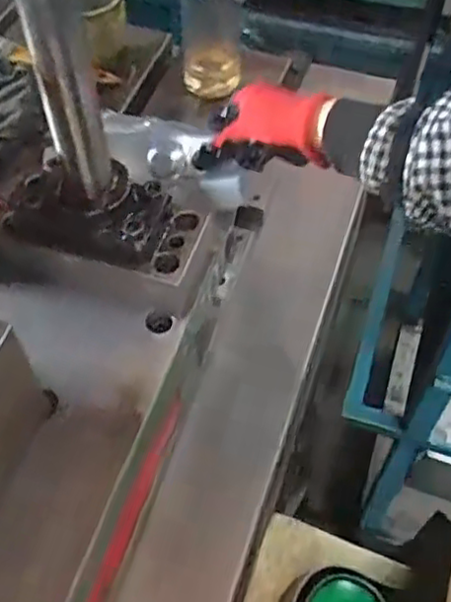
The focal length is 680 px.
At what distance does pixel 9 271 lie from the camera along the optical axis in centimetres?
53.2

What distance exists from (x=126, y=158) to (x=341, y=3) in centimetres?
119.3

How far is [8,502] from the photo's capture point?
15.94 inches

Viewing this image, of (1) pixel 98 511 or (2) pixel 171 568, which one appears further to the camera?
(2) pixel 171 568

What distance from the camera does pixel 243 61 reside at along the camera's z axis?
2.710ft

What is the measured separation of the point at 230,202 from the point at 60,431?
0.937 ft

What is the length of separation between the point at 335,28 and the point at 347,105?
1299 mm

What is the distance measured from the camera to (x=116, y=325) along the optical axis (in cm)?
50.0

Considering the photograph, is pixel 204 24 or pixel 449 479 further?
pixel 449 479

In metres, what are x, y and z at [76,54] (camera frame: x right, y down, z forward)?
(-0.083, -0.137, 0.377)

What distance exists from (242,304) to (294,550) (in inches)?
8.30

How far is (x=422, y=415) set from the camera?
1031mm

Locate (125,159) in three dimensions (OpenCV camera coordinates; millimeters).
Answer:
(-91, -129, 616)

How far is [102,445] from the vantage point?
0.445 meters

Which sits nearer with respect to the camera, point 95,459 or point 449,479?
point 95,459

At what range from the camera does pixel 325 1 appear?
161.1 centimetres

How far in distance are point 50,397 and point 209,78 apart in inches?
19.35

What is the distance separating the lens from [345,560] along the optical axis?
55.6cm

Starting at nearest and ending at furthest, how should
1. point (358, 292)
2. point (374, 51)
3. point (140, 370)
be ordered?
point (140, 370)
point (358, 292)
point (374, 51)

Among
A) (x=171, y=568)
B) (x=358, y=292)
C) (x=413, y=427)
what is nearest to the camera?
(x=171, y=568)

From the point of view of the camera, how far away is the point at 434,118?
435mm

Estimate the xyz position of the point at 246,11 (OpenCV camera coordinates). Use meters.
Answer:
(0.050, -0.708, 1.656)
